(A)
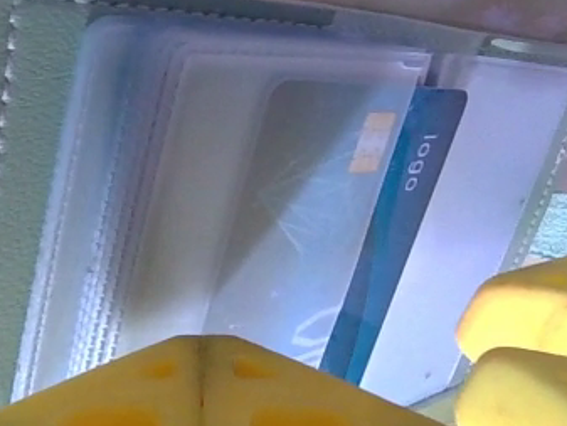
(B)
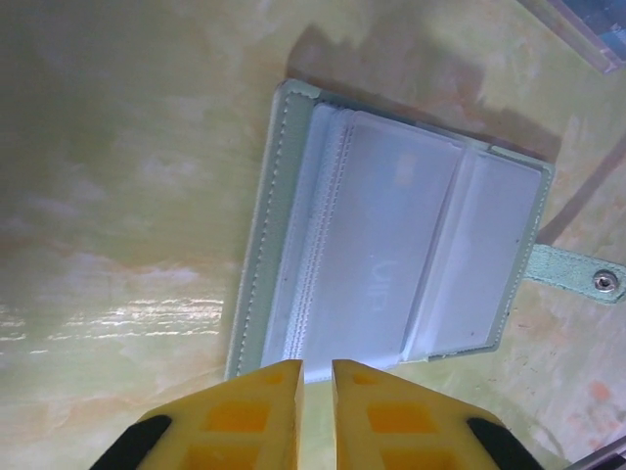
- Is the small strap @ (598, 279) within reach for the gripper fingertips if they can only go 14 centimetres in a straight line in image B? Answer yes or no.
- no
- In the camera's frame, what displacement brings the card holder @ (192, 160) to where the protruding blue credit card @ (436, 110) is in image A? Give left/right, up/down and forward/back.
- right 4.6 centimetres, then up 0.7 centimetres, then forward 3.5 centimetres
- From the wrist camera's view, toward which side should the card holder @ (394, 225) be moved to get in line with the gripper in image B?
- left
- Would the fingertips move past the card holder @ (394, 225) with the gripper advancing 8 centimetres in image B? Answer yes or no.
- yes
